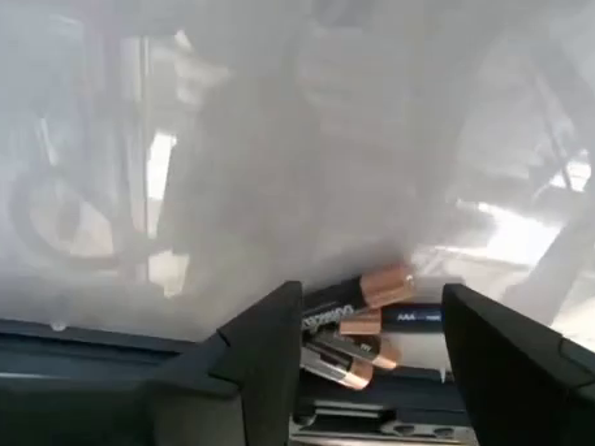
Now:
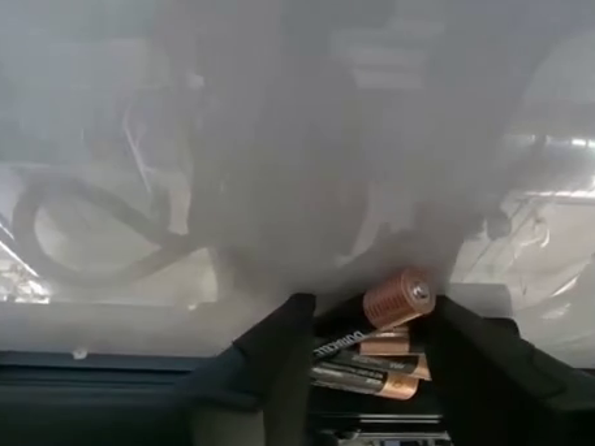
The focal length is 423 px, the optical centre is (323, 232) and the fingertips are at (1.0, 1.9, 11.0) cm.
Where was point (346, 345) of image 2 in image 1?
[333, 319]
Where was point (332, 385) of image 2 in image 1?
[309, 368]
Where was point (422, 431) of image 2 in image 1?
[361, 430]
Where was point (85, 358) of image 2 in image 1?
[63, 330]
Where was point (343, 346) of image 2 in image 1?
[329, 320]
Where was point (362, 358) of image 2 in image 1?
[340, 337]
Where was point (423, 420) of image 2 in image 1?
[366, 413]
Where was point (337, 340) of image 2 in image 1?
[326, 312]
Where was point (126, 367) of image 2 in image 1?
[100, 344]
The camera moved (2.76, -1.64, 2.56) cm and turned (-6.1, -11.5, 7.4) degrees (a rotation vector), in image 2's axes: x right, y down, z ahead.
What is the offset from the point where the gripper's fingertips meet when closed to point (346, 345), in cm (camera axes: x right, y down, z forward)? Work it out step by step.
Match in image 1: (333, 319)
Lens distortion: small
Without the rotation = (333, 319) rotated by (6.1, 11.5, -7.4) degrees = (427, 267)
Disparity in x = 427 - 346 = 81 px
Pixels from centre = 427 - 323 = 104 px
Depth = (focal length * move right - pixels from centre * move ahead) / disparity = (423 * 2.76 - 104 * 2.56) / 81 = (1167.48 - 266.24) / 81 = 901.24 / 81 = 11.1 cm
Right of the camera = (x - centre x) * depth / focal length = (346 - 323) * 11.1 / 423 = 0.6 cm
Down from the camera = (y - centre y) * depth / focal length = (345 - 232) * 11.1 / 423 = 3.0 cm
Offset = (right, down, depth) - fingertips = (0.6, 3.0, 11.1) - (1.0, 1.9, 11.0) = (-0.4, 1.1, 0.1) cm
Between the fingers? maybe
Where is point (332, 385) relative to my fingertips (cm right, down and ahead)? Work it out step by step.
Match in image 1: (309, 368)
Lens distortion: small
Without the rotation = (309, 368) rotated by (6.1, 11.5, -7.4) degrees = (408, 317)
Disparity in x = 408 - 332 = 76 px
Pixels from centre = 408 - 323 = 85 px
Depth = (focal length * move right - pixels from centre * move ahead) / disparity = (423 * 2.76 - 85 * 2.56) / 76 = (1167.48 - 217.6) / 76 = 949.88 / 76 = 12.5 cm
Right of the camera = (x - centre x) * depth / focal length = (332 - 323) * 12.5 / 423 = 0.3 cm
Down from the camera = (y - centre y) * depth / focal length = (385 - 232) * 12.5 / 423 = 4.5 cm
Offset = (right, down, depth) - fingertips = (0.3, 4.5, 12.5) - (1.0, 1.9, 11.0) = (-0.7, 2.6, 1.5) cm
Between the fingers? no
